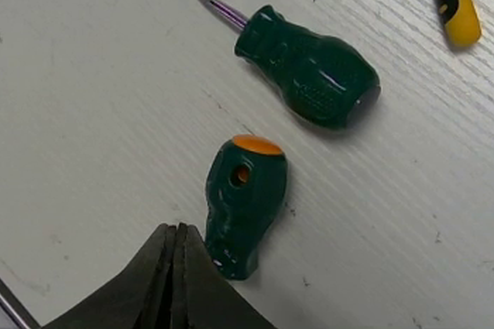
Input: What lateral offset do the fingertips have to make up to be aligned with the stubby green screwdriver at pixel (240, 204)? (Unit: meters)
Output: 0.022 meters to the right
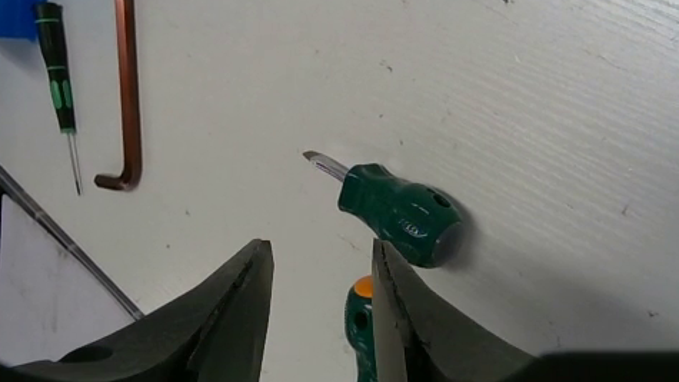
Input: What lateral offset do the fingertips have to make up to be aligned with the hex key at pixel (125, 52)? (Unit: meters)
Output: 0.143 meters to the left
